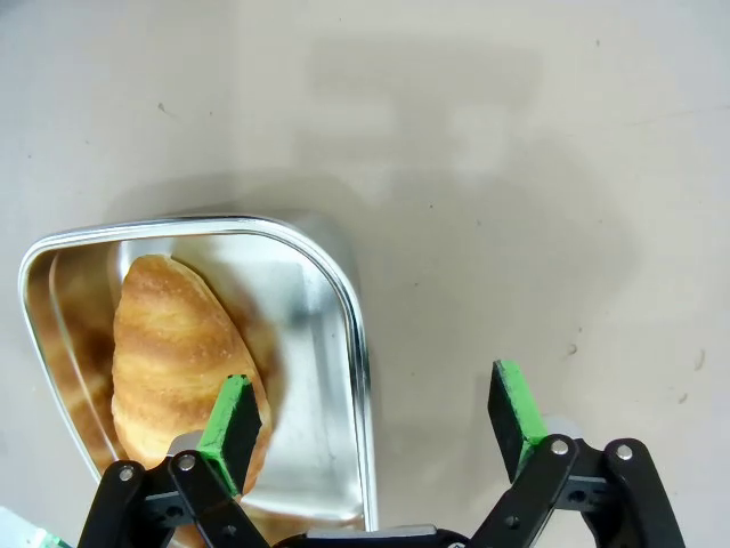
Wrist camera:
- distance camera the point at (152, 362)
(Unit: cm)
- It's about 13.3 cm away.
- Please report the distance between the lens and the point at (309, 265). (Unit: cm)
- About 15.2 cm.
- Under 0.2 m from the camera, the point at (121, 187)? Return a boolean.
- true
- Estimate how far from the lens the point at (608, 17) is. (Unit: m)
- 0.110 m or so.
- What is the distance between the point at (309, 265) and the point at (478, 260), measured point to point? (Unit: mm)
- That's roughly 63 mm.
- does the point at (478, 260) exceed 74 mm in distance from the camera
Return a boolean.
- true
